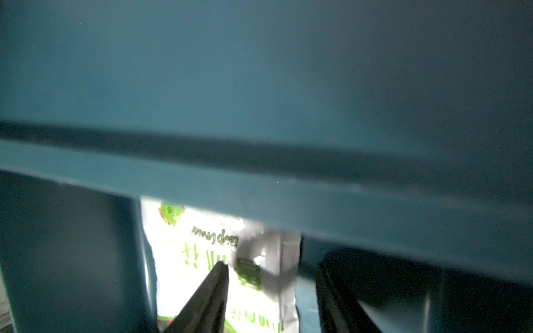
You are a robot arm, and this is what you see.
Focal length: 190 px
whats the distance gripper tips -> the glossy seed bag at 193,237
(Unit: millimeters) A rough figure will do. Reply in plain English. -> About 47 mm straight-line.
